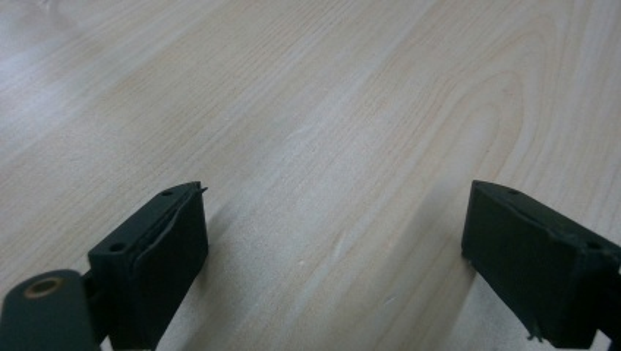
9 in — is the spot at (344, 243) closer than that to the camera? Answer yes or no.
Yes.
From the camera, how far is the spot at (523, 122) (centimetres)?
13 cm.
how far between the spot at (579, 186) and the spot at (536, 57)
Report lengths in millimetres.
Around 66 mm, point to point.
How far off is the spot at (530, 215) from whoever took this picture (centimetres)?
7 cm, roughly.
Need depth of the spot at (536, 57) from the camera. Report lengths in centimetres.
I'd estimate 15 cm.
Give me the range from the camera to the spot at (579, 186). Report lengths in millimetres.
I'd say 117 mm.
